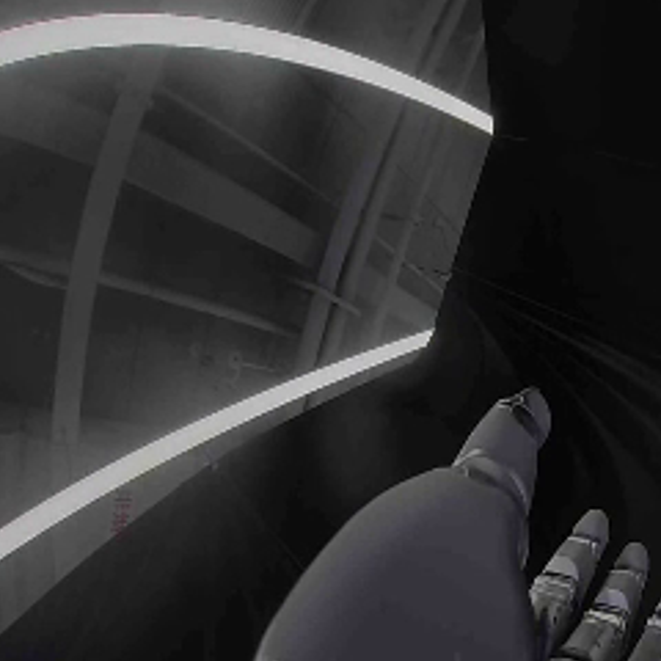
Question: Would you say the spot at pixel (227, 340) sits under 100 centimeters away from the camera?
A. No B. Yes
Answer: A

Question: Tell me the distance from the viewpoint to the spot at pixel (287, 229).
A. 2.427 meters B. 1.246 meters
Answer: A

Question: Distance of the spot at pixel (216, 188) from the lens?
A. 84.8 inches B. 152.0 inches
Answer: A

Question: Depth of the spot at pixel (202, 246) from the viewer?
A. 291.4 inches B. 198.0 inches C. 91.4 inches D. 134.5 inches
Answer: C

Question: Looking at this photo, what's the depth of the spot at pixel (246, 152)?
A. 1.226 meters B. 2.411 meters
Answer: B

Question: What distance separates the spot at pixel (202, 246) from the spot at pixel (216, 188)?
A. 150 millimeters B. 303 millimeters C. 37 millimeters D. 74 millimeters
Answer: B

